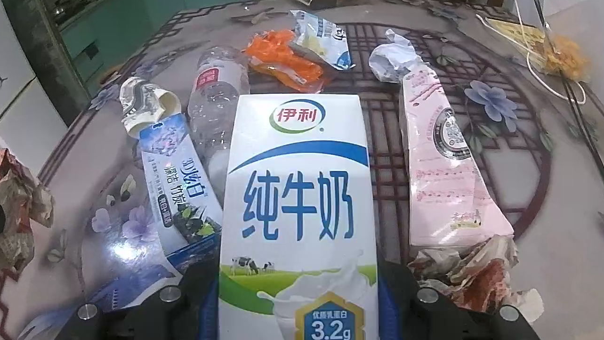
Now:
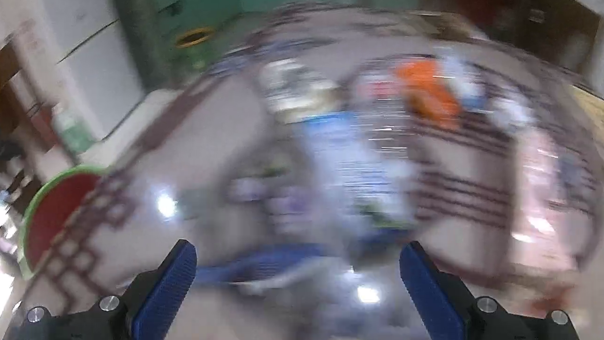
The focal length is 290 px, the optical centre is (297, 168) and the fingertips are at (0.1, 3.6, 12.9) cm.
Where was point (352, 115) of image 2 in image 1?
[184, 115]
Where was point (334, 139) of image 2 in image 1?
[163, 146]
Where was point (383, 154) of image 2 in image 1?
[213, 148]
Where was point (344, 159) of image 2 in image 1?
[167, 166]
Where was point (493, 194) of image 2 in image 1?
[382, 160]
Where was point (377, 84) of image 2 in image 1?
[204, 72]
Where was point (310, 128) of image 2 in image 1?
[147, 141]
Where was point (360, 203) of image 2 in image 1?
[175, 212]
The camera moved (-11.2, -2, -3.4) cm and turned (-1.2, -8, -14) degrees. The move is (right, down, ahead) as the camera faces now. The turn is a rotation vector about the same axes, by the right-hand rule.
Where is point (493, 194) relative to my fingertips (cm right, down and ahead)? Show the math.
Same point in image 1: (382, 160)
Lens distortion: too large to triangulate
Estimated depth: about 26.7 cm
Right of the camera: about 21.6 cm
Down from the camera: about 2.8 cm
Offset = (right, down, depth) - fingertips = (21.6, 2.8, 26.7) - (0.1, 3.6, 12.9) = (21.5, -0.8, 13.8) cm
Would the fingertips close on that exact spot? no
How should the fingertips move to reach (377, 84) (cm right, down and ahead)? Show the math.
Same point in image 1: (204, 72)
Lens distortion: too large to triangulate
Estimated depth: about 29.7 cm
Right of the camera: about 8.7 cm
Down from the camera: about -9.2 cm
Offset = (right, down, depth) - fingertips = (8.7, -9.2, 29.7) - (0.1, 3.6, 12.9) = (8.6, -12.8, 16.8) cm
Would the fingertips close on that exact spot? no
